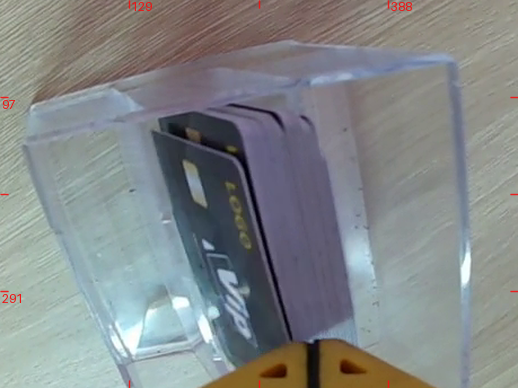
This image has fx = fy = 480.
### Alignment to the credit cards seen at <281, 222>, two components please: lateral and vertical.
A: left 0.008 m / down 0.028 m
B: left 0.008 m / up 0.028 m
B

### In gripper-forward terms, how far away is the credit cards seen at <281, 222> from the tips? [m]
0.013 m

